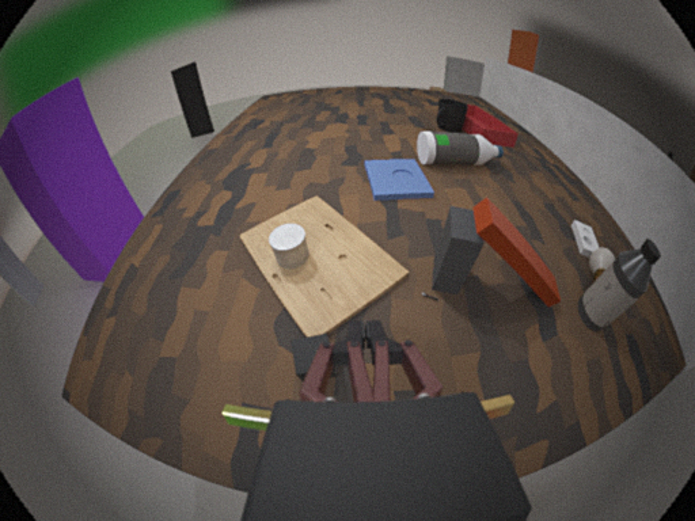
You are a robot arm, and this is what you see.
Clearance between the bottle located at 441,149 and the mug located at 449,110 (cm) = 14
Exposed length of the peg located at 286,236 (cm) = 4
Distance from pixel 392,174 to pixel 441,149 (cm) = 12
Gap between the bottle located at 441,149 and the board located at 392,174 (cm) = 2
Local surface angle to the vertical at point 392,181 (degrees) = 85
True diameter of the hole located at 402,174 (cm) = 4
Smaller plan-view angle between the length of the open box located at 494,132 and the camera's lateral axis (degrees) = 84
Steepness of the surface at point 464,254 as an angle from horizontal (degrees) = 90
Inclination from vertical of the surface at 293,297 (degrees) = 90
